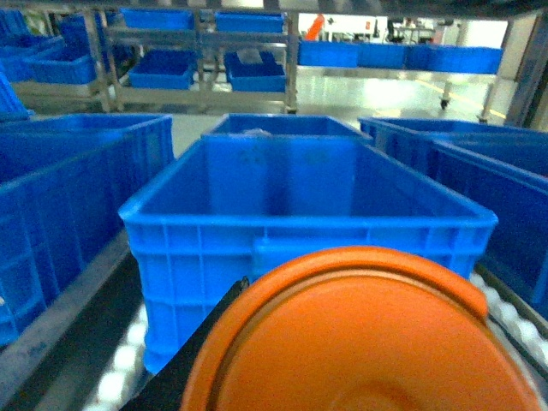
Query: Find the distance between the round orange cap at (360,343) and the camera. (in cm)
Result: The round orange cap at (360,343) sits about 7.9 cm away.
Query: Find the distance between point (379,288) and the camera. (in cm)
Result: Point (379,288) sits about 8.6 cm away.
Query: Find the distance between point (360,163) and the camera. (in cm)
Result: Point (360,163) sits about 66.5 cm away.
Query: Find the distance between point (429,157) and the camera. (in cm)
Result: Point (429,157) sits about 71.0 cm away.
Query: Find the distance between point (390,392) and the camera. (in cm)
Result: Point (390,392) sits about 7.2 cm away.
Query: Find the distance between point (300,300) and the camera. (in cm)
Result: Point (300,300) sits about 8.6 cm away.
